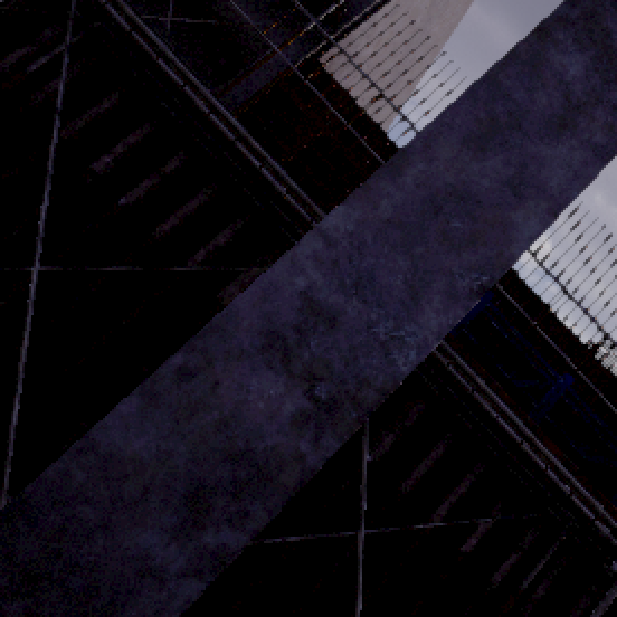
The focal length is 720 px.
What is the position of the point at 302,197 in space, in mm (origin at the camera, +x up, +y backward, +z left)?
(1076, -6880, 27)

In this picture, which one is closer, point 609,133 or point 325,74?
point 609,133

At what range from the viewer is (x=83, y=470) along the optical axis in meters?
2.42

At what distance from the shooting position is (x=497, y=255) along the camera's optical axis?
2590 mm

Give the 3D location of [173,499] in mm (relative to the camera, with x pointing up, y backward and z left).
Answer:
(-580, -2438, 397)

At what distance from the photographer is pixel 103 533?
2.41m

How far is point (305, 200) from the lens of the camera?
6883mm

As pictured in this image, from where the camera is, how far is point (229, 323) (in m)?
2.49

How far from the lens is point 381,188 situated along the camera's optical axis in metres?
2.56

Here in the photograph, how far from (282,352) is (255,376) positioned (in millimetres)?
116

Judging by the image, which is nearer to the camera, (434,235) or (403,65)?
(434,235)

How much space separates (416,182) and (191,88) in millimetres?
5258

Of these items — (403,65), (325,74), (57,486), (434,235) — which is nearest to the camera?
(57,486)

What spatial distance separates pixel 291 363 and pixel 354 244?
46 centimetres

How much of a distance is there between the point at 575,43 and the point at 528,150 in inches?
20.7

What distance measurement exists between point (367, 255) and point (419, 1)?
15530 millimetres

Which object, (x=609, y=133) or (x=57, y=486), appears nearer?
(x=57, y=486)

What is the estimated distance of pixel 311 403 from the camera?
98.2 inches

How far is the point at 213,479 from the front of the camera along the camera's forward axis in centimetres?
245

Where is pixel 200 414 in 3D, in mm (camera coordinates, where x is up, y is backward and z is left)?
(-327, -2459, 327)

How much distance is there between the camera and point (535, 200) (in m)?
2.62

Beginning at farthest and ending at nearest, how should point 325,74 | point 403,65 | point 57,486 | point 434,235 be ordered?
point 403,65
point 325,74
point 434,235
point 57,486

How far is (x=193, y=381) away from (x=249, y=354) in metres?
0.19
